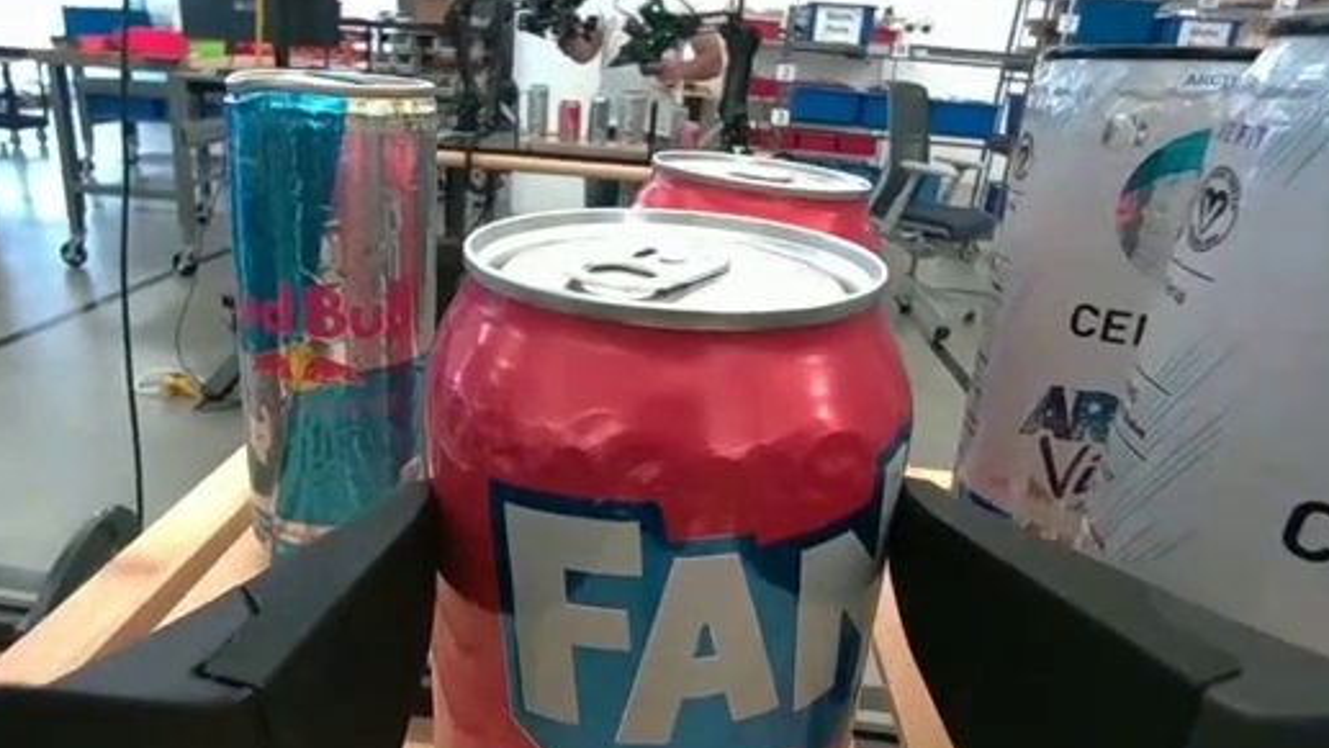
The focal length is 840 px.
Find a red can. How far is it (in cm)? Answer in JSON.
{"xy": [664, 520], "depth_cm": 8.8}
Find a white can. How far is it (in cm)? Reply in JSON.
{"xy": [1219, 312], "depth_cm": 10.5}
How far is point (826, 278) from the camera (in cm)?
10.3
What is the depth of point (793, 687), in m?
0.098
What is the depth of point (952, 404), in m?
3.240
